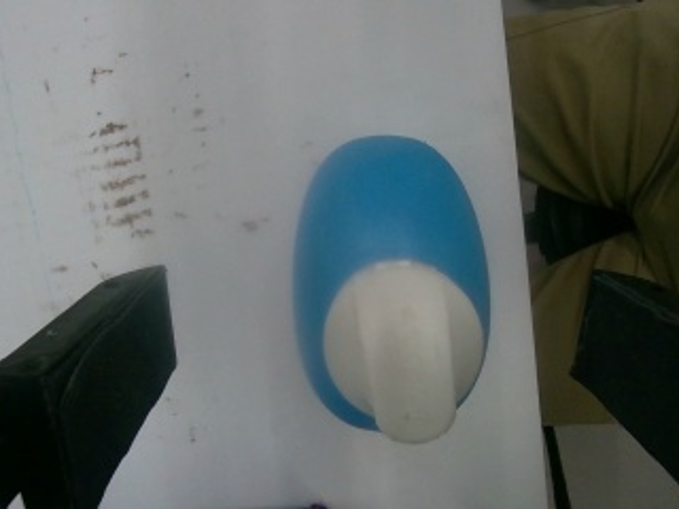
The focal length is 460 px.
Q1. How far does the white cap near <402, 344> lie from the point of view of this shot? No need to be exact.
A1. 9 cm

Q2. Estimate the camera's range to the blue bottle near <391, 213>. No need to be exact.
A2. 11 cm

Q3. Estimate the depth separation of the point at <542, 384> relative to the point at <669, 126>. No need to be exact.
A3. 6 cm

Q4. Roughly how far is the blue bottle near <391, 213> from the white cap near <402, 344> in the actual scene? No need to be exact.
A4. 4 cm

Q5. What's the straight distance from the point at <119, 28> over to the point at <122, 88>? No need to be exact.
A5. 3 cm

